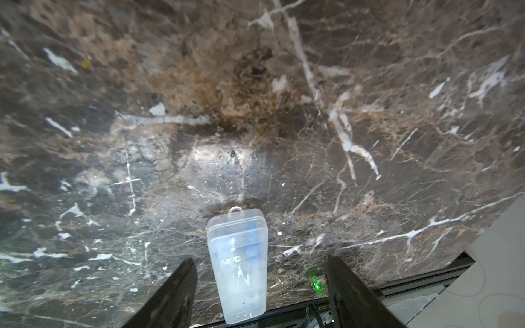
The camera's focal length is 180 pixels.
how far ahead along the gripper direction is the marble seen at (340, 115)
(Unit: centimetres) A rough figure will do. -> 5 centimetres
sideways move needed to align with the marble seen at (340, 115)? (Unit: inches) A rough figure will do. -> 2 inches to the right
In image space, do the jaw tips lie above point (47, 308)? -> yes
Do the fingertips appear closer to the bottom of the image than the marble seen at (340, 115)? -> yes
